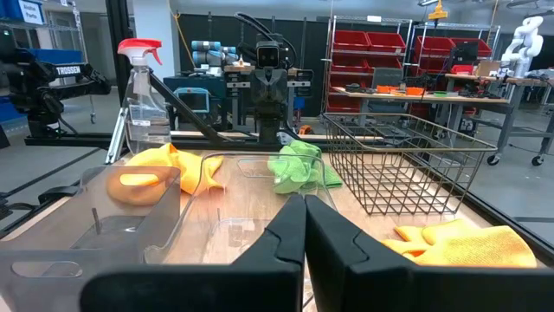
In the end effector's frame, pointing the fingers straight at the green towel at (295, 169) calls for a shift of 0.020 m to the right and 0.150 m down.
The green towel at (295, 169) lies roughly 0.418 m from the fingertips.
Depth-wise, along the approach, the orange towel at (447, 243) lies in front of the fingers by 0.139 m.
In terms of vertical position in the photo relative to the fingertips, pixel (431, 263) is further down.
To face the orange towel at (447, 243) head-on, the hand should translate 0.160 m to the right and 0.126 m down.
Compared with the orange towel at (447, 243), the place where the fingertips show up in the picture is higher.
